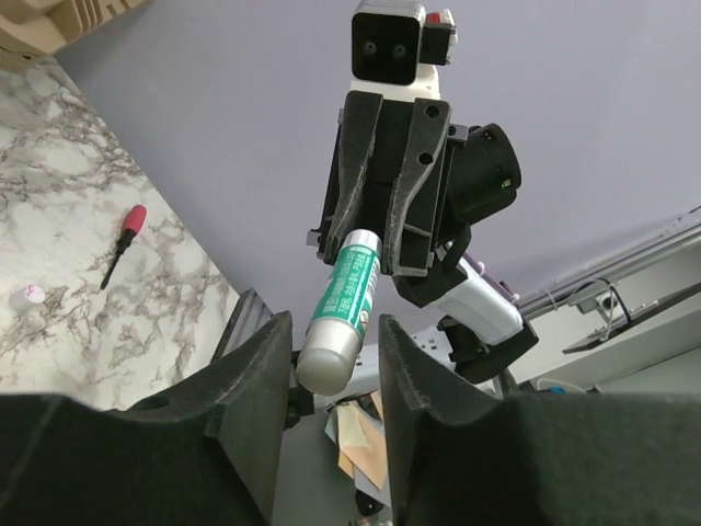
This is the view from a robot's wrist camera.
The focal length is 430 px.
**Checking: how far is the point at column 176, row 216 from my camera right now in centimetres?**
74.2 centimetres

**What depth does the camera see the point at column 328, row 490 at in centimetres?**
76.7 centimetres

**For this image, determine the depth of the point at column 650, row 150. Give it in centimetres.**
72.9 centimetres

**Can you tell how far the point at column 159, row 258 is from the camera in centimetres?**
64.2 centimetres

